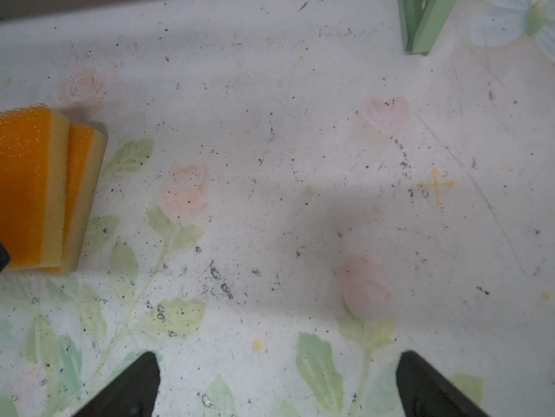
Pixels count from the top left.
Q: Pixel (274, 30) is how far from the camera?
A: 238 millimetres.
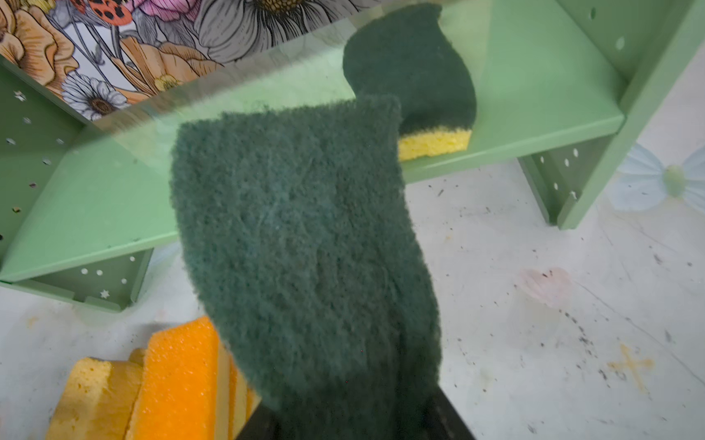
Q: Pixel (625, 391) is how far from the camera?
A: 182 millimetres.
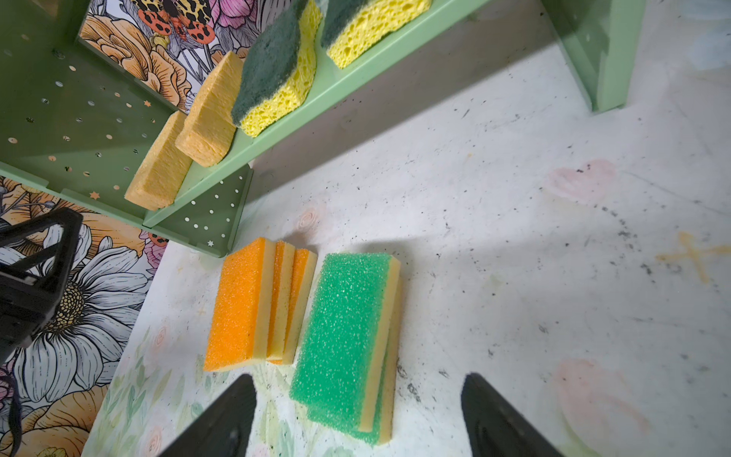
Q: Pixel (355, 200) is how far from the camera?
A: 307 millimetres.
